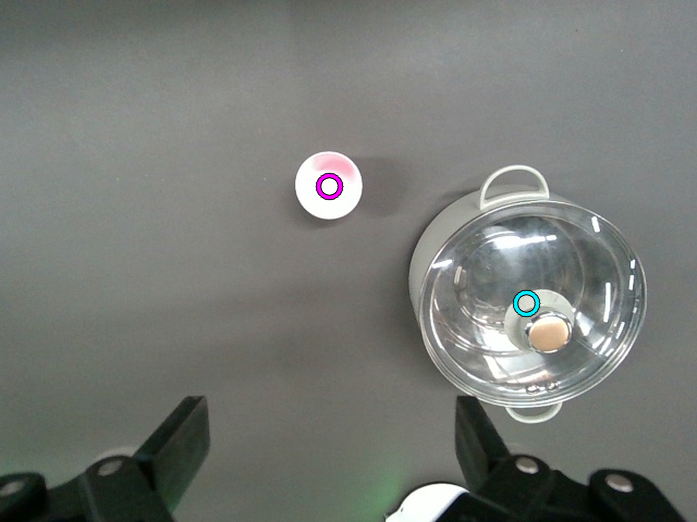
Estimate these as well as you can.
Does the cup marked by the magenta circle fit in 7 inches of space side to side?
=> Yes.
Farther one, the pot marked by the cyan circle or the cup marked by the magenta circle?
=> The cup.
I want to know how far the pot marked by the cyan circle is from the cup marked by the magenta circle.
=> 10.7 inches.
